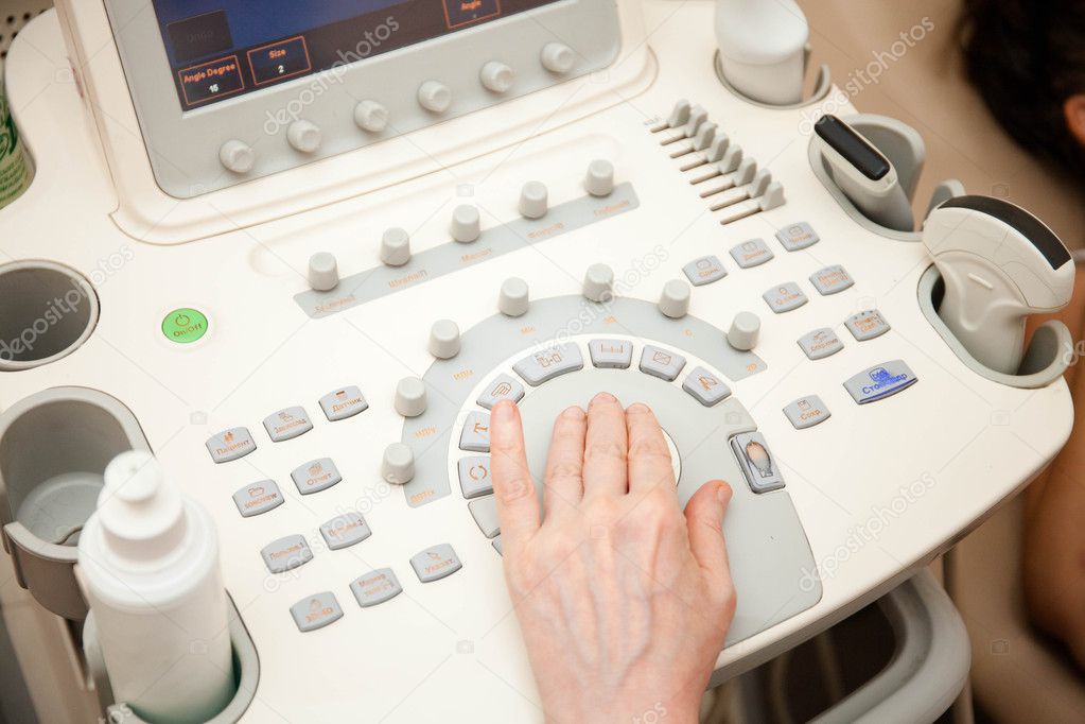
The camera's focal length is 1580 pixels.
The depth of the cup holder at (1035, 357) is 0.797 metres.
